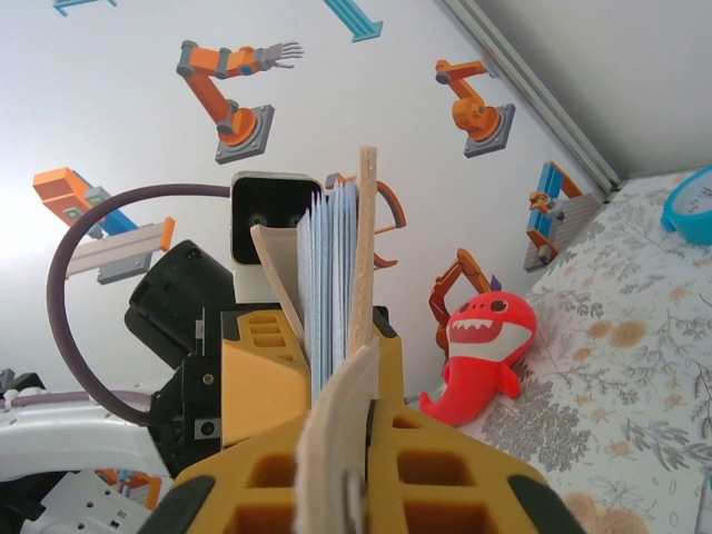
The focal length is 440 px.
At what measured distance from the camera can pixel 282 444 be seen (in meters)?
0.073

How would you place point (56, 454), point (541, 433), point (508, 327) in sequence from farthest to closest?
1. point (508, 327)
2. point (541, 433)
3. point (56, 454)

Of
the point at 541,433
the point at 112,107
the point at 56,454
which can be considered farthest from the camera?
the point at 112,107

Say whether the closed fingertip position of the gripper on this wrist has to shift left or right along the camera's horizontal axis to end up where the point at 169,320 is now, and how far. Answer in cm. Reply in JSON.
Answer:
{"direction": "left", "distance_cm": 11.5}

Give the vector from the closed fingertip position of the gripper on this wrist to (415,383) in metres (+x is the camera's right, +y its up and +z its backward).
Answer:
(0.104, -0.176, -0.694)

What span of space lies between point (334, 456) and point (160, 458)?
0.296 meters

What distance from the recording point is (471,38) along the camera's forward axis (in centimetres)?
74.6

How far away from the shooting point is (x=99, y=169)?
666 mm

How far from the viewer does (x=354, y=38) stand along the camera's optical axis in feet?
2.356

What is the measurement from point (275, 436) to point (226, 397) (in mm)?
73

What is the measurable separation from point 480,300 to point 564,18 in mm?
449

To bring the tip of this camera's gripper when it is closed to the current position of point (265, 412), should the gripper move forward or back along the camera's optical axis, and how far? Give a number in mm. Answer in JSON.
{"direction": "forward", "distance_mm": 40}

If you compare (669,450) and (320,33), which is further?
(320,33)

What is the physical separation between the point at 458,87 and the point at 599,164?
0.970 ft

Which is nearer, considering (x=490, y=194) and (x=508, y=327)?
(x=508, y=327)

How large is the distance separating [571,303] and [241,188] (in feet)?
1.790

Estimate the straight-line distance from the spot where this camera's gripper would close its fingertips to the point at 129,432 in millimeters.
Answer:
283

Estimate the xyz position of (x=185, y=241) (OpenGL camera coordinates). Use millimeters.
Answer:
(-110, 15, -279)

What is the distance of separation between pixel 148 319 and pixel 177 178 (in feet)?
1.563

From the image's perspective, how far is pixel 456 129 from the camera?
761 mm

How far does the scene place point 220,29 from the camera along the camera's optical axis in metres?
0.683

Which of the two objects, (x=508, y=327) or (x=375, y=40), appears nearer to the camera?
(x=508, y=327)

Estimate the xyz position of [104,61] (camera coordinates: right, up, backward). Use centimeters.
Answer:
(-38.4, 31.0, -65.8)

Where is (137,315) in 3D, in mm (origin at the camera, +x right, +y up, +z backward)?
(-139, -31, -275)

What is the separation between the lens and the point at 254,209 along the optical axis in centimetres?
20.2

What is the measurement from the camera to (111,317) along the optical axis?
0.685 m

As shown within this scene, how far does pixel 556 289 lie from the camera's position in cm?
65.8
